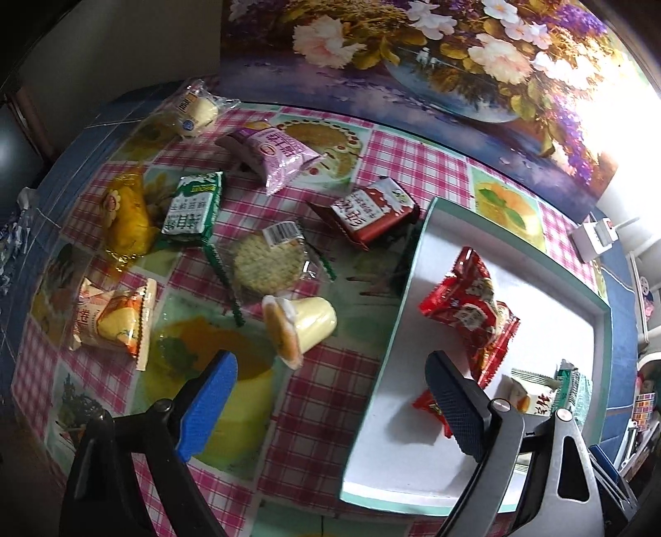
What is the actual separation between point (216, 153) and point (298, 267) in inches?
7.19

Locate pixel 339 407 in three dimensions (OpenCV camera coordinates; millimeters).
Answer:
(7, 84, 157)

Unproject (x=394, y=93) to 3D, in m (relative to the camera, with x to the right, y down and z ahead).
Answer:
(0.076, -0.224, 0.229)

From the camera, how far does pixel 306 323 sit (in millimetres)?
144

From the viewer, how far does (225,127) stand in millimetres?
254

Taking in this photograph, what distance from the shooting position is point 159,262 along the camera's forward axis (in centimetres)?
18.7

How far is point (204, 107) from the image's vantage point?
220 millimetres

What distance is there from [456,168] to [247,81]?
29.6 centimetres

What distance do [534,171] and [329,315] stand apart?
1.083ft

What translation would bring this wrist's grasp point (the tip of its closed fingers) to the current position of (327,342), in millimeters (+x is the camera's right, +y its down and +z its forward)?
(-1, 6, 42)

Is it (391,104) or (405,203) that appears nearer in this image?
(405,203)

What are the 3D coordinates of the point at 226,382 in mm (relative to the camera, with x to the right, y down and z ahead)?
(-44, 42, 96)

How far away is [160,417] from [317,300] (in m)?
0.114

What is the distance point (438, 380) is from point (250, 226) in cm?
17.9

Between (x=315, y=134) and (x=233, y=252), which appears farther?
(x=315, y=134)

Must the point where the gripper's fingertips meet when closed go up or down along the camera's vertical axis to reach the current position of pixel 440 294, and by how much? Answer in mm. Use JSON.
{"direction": "up", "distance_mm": 28}

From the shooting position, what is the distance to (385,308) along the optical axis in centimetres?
18.4

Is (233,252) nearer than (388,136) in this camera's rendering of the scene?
Yes

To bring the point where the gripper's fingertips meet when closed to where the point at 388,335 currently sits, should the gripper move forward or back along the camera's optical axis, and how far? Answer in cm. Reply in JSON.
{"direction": "forward", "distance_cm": 4.6}

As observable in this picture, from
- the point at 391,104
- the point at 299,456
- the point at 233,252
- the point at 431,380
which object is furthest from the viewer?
the point at 391,104

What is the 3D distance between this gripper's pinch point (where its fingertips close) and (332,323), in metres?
0.031

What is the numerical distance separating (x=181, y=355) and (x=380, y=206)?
18.9cm

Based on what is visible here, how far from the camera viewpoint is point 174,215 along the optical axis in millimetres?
175

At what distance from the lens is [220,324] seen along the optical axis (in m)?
0.172

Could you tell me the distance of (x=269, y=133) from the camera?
198mm

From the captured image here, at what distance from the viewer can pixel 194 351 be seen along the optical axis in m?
0.163

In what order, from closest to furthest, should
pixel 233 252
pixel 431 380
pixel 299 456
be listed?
pixel 431 380 < pixel 299 456 < pixel 233 252
